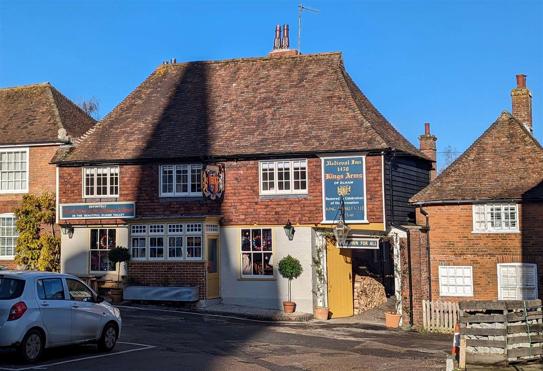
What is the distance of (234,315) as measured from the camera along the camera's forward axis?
22.3 m

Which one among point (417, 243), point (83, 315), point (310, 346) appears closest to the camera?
point (83, 315)

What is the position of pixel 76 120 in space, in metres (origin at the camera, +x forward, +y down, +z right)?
(30.42, -3.08, -9.23)

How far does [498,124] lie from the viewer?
25.1 meters

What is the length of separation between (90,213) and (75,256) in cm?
197

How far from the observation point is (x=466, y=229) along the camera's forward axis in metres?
22.5

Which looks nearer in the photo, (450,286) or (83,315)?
(83,315)

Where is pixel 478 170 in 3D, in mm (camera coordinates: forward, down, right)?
(23641, -537, 7631)

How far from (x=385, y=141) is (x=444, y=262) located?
4.80 m

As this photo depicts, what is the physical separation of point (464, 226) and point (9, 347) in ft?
52.5

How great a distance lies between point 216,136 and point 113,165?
4.36 meters

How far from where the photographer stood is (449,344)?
17.4m

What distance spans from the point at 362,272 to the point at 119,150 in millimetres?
11178

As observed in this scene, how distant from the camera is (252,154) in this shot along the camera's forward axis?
24.2 m

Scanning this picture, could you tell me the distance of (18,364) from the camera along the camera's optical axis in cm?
1173

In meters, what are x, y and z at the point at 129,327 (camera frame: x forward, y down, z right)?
(18.27, 4.03, -4.05)

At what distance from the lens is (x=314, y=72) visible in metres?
27.2

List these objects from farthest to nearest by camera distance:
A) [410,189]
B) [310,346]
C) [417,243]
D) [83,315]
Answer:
1. [410,189]
2. [417,243]
3. [310,346]
4. [83,315]

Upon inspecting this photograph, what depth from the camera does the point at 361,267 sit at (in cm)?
2647

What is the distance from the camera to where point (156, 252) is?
80.8ft

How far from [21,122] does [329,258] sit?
51.5 feet

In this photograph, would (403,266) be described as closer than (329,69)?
Yes

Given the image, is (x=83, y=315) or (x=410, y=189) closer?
(x=83, y=315)
